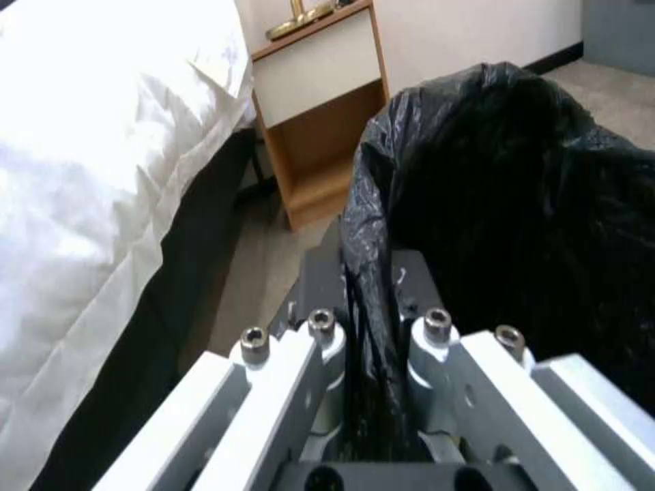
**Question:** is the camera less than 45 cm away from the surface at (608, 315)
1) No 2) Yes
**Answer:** 2

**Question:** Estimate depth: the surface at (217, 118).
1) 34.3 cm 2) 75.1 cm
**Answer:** 2

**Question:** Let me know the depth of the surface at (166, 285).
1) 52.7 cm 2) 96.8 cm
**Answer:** 1

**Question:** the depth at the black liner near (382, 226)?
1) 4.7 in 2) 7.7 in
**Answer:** 1

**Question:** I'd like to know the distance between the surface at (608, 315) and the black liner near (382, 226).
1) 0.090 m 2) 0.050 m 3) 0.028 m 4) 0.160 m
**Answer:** 4

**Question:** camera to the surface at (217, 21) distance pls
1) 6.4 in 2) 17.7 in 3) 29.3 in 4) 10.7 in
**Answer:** 3

